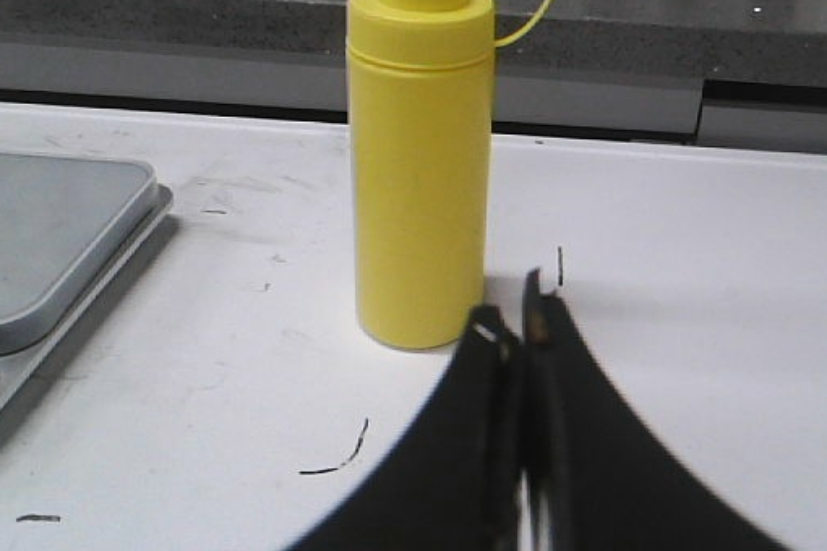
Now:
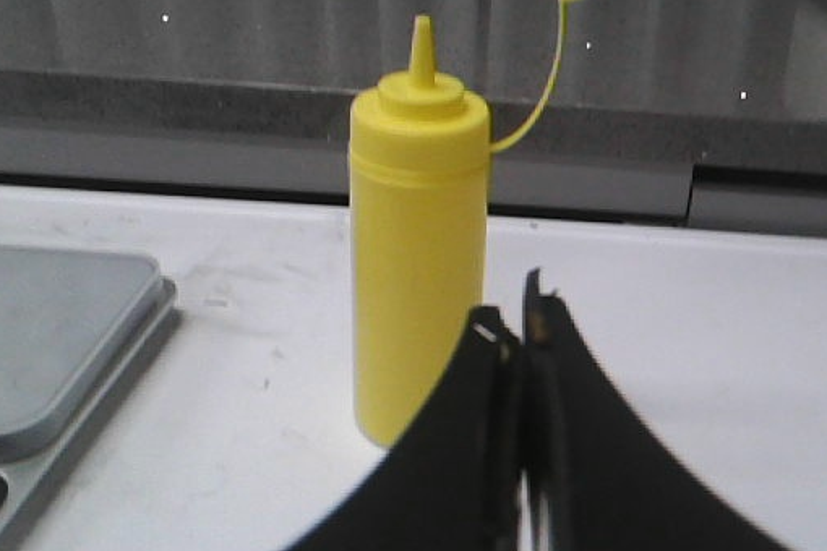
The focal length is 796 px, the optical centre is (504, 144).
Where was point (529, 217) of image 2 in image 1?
[534, 135]
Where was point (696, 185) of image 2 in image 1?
[706, 101]
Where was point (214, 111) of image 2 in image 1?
[209, 22]
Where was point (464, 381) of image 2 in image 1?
on the gripper
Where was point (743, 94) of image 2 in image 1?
[756, 10]
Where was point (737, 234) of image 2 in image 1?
[746, 152]
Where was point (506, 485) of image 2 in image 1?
on the gripper
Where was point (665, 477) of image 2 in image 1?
on the gripper
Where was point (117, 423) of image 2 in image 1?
[113, 324]
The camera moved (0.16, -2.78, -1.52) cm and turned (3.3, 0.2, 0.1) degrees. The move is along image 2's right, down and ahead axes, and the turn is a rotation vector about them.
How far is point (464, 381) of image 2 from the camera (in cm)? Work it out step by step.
Match in image 1: it moves with the camera, so can't triangulate
Estimated depth ≈ 8.9 cm
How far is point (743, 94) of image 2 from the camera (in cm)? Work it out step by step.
Match in image 1: (756, 10)
Lens distortion: small
Corrected for the turn = (756, 10) rotated by (-3.3, -0.2, -0.1) degrees = (751, 56)
Parallax in y = 56 − 94 = -38 px
Pixels from centre = 56 − 144 = -88 px
Depth = (focal length × move down − pixels from centre × move ahead) ÷ parallax = (796 × (-2.78) − (-88) × (-1.52)) ÷ (-38) = (-2212.88 − 133.76) ÷ (-38) = -2346.64 ÷ (-38) = 61.8 cm
